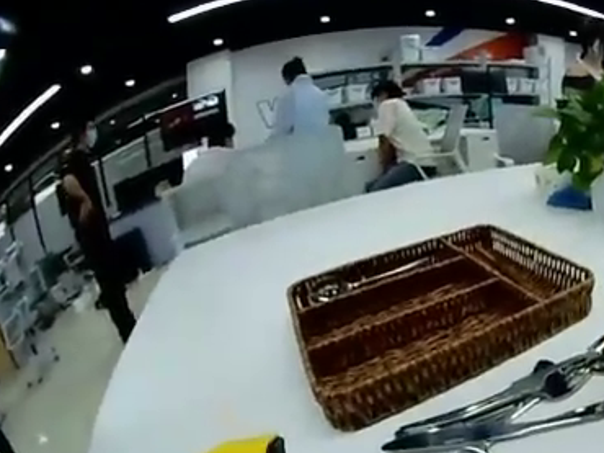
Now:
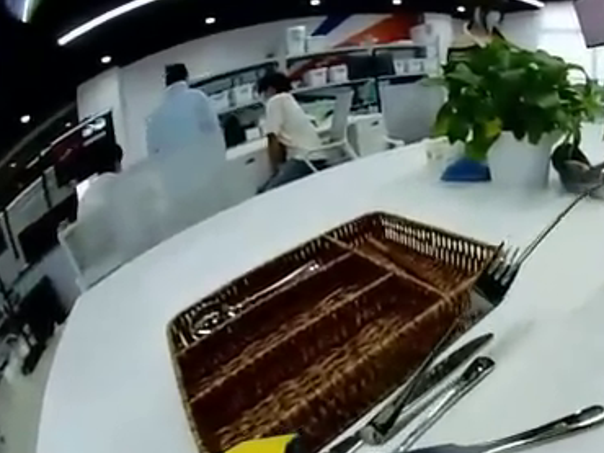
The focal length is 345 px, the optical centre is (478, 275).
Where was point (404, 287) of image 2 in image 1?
[506, 290]
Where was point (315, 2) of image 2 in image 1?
[430, 13]
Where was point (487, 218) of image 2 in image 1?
[585, 243]
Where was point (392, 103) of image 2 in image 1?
[505, 123]
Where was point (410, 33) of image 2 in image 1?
[523, 53]
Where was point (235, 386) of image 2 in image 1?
[347, 346]
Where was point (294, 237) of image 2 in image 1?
[410, 235]
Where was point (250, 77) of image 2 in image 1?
[364, 78]
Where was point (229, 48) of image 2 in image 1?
[344, 47]
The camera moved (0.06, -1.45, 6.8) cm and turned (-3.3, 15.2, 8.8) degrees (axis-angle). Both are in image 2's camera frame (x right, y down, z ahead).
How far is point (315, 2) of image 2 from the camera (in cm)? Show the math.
Match in image 1: (430, 13)
Lens distortion: too large to triangulate
Estimated depth ≈ 305.4 cm
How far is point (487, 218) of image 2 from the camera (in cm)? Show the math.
Match in image 1: (585, 243)
Lens distortion: small
With the camera's turn undone = (585, 243) rotated by (3.3, -15.2, -8.8) degrees = (484, 216)
Parallax in x = 484 − 487 = -3 px, too small to triangulate
Estimated depth ≈ 58.2 cm
